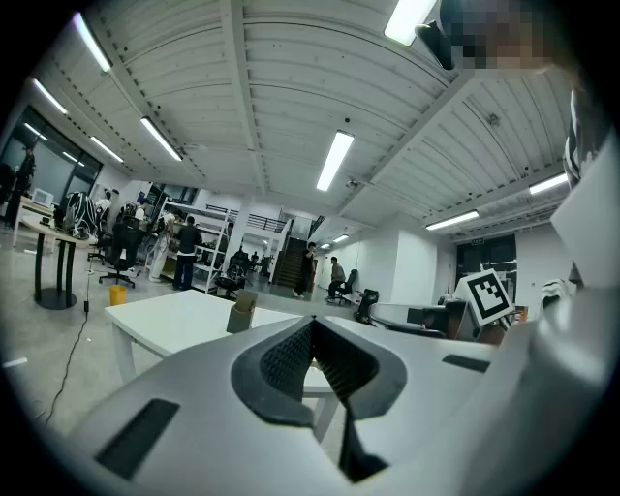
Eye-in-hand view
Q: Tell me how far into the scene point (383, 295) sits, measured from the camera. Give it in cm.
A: 308.4 centimeters
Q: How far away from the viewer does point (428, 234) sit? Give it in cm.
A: 326.7 centimeters
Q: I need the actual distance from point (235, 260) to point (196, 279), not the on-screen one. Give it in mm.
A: 1277 millimeters
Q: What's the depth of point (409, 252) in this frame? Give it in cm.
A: 305.5 centimeters
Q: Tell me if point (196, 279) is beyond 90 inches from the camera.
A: yes
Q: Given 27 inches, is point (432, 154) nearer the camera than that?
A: no
